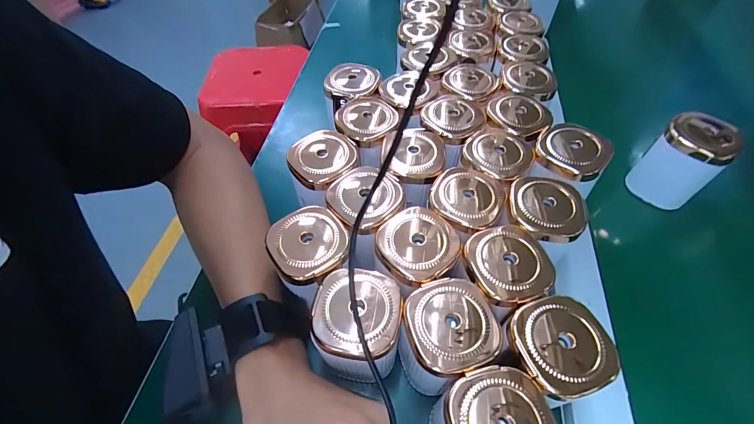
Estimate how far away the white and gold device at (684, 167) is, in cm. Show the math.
Opposite edges: (720, 118), (649, 204)
Real size ≈ 10.4 cm
Size in the image = sqrt((720 - 649)^2 + (204 - 118)^2) = 112 px
Focal length ≈ 350 px
Depth = focal length * real size / size in the image = 350 * 10.4 / 112 = 32.5 cm
